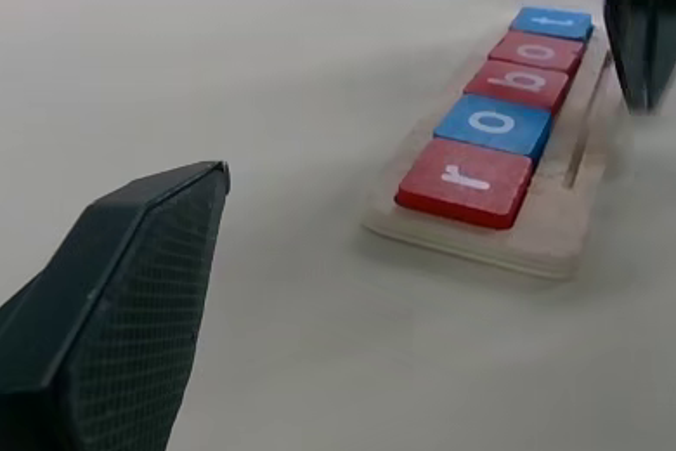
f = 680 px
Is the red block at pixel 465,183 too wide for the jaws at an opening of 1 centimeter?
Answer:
Yes
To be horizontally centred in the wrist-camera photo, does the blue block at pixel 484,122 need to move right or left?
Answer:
Left
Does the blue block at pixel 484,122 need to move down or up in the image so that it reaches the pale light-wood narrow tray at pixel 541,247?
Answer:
Down
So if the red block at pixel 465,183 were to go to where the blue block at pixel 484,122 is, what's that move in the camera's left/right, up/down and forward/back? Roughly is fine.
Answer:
Right by 1 centimeter, then up by 2 centimeters, then forward by 3 centimeters
